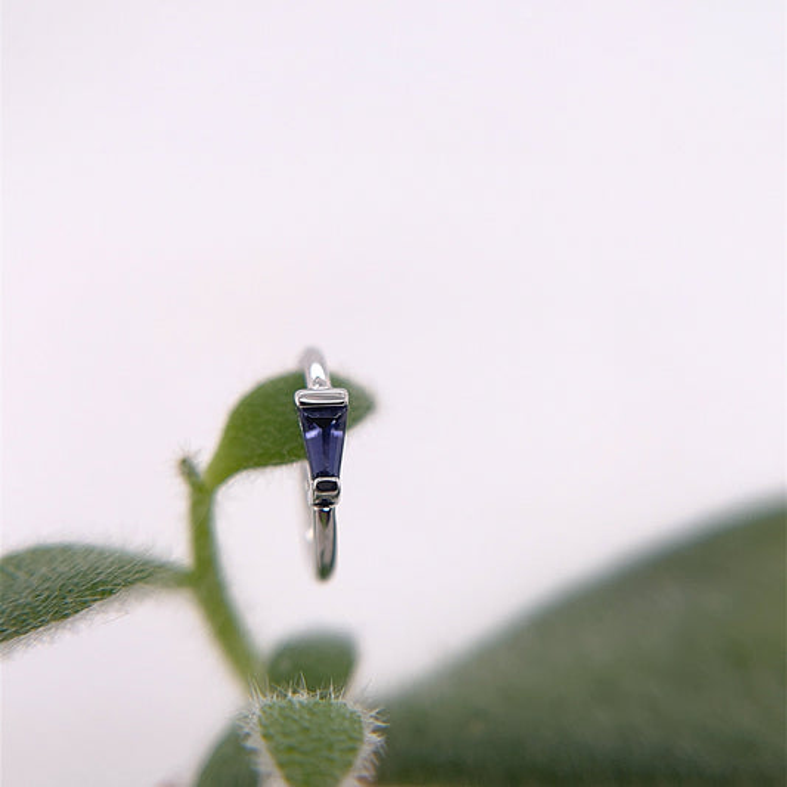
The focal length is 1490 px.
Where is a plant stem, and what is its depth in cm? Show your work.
Location: (216, 583)
Edges: (183, 459), (245, 687)
Span in the image = sqrt((245 - 183)^2 + (687 - 459)^2) = 236 px
Real span: about 1.1 cm
Distance = focal length * real span / span in the image = 1490 * 1.1 / 236 = 6.9 cm
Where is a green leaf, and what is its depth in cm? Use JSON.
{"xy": [270, 427], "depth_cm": 6.5}
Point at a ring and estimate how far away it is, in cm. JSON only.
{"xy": [322, 451], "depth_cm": 6.3}
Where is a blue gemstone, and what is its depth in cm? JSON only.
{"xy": [324, 437], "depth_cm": 6.3}
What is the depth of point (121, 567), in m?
0.06
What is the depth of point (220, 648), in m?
0.07
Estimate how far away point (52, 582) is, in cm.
6.3
